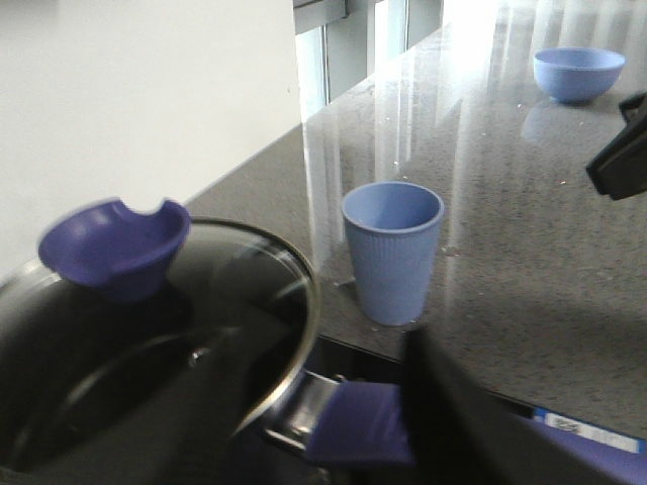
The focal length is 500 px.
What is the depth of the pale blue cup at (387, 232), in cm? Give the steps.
Actual size ~ 12.2 cm
Edges: (372, 318), (397, 182)
Size in pixels = sqrt((397 - 372)**2 + (318 - 182)**2) = 138 px
Distance = focal length * actual size / size in pixels = 500 * 12.2 / 138 = 44.2 cm
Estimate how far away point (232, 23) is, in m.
0.65
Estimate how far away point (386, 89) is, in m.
1.01
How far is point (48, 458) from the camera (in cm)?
21.0
